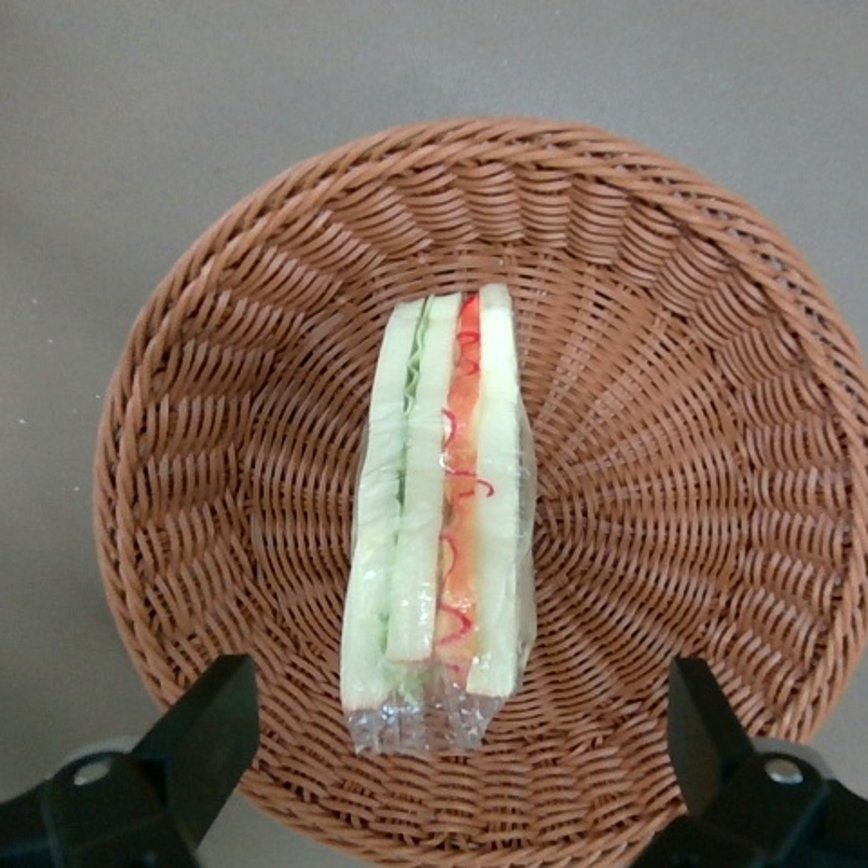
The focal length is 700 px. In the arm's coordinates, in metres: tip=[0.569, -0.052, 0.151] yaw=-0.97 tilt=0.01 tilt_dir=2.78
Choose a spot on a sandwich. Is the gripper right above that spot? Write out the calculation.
Sandwich: at (440, 516)
Going straight down, the gripper lands at: (476, 616)
Error right in the picture: about -0.011 m
Error up in the picture: about 0.023 m
Picture right, in the arm's axes = (cos(yaw), sin(yaw)) = (cos(-0.97), sin(-0.97)) = (0.565, -0.825)
Picture up, in the arm's axes = (-sin(yaw), cos(yaw)) = (0.825, 0.565)
Move = error right * picture right + error up * picture up = -0.011 * (0.565, -0.825) + 0.023 * (0.825, 0.565) = (0.013, 0.022) m
Target = tip + move = (0.569, -0.052) + (0.013, 0.022) = (0.582, -0.030) m
Distance to move = sqrt(0.013^2 + 0.022^2) = 0.026 m
Lined up (within 0.02 m)? 0.026 >= 0.02, so no
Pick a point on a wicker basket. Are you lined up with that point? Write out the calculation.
Wicker basket: at (715, 471)
Going straight down, the gripper lands at: (476, 616)
Error right in the picture: about 0.094 m
Error up in the picture: about 0.017 m
Picture right, in the arm's axes = (cos(yaw), sin(yaw)) = (cos(-0.97), sin(-0.97)) = (0.565, -0.825)
Picture up, in the arm's axes = (-sin(yaw), cos(yaw)) = (0.825, 0.565)
Move = error right * picture right + error up * picture up = 0.094 * (0.565, -0.825) + 0.017 * (0.825, 0.565) = (0.067, -0.068) m
Target = tip + move = (0.569, -0.052) + (0.067, -0.068) = (0.636, -0.120) m
Distance to move = sqrt(0.067^2 + (-0.068)^2) = 0.095 m
Lined up (within 0.02 m)? 0.095 >= 0.02, so no
